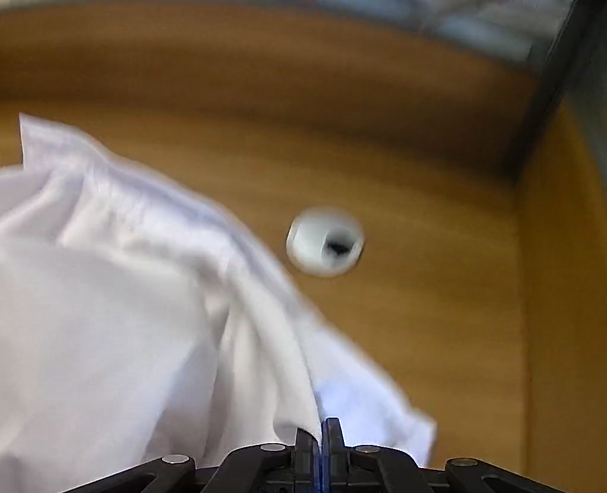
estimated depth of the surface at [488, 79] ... 396 mm
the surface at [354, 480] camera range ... 88 mm
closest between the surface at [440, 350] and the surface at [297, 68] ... The surface at [440, 350]
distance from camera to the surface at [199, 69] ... 445 mm
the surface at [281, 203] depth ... 390 mm
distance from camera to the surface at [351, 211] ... 392 mm
